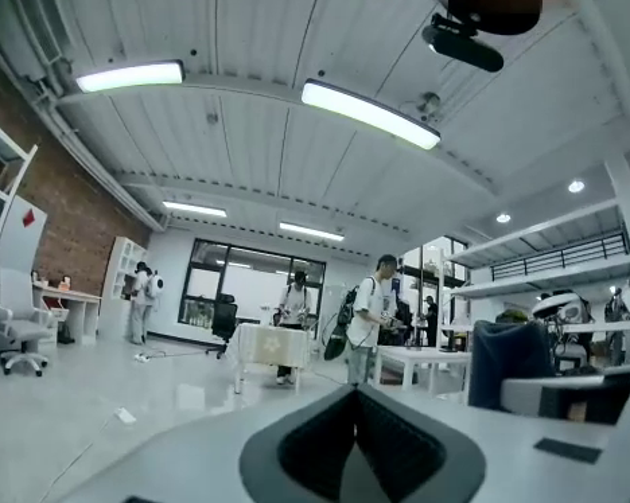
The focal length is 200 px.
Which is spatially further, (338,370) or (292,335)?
(338,370)

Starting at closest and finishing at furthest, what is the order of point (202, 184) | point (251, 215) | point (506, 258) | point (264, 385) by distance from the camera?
point (506, 258)
point (264, 385)
point (202, 184)
point (251, 215)

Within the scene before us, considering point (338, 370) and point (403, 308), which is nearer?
point (338, 370)

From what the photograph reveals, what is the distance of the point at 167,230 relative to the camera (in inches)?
191.08

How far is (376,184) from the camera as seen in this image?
2809 millimetres

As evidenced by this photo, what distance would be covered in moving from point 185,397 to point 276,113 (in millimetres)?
3062

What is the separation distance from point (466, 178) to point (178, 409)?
3810 millimetres

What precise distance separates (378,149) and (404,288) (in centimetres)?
478.9

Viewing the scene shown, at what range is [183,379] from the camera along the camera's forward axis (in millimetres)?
2074

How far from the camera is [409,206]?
3079mm

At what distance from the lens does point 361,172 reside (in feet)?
8.679

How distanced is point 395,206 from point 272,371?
136.54 inches

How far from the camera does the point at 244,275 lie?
5017mm

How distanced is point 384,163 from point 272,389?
10.583ft

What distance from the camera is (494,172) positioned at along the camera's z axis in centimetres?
189.6

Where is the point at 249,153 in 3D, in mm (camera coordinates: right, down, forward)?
(-890, -1311, 2652)

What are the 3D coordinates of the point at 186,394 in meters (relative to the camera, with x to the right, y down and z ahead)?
(-1.437, 1.440, 1.698)

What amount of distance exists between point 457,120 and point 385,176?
1167mm

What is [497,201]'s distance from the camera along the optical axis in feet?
7.172

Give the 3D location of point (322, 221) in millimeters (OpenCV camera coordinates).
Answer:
(145, -625, 4195)

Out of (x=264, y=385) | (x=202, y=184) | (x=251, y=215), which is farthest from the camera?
(x=251, y=215)

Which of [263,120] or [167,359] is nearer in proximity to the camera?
[263,120]

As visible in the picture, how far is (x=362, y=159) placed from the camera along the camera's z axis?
7.920 ft
